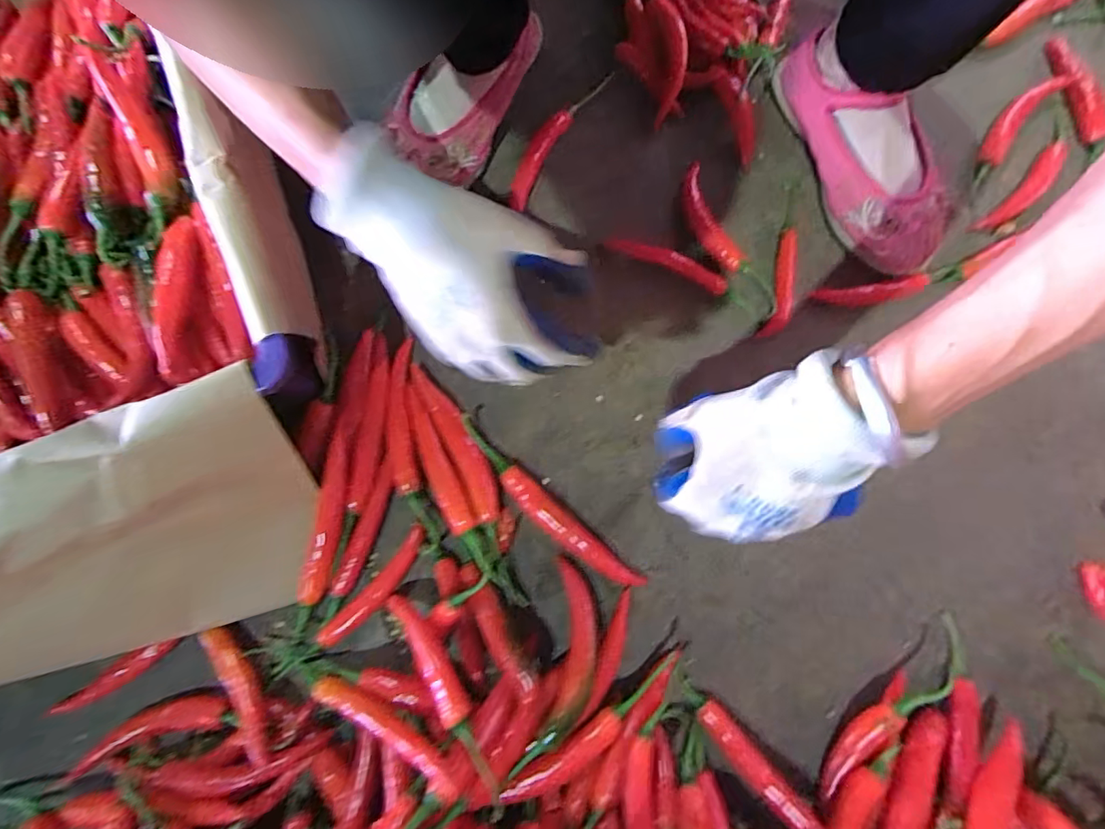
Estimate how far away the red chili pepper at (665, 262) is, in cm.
45.4
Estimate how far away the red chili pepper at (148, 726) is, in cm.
38.0
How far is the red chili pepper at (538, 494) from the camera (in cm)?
40.5
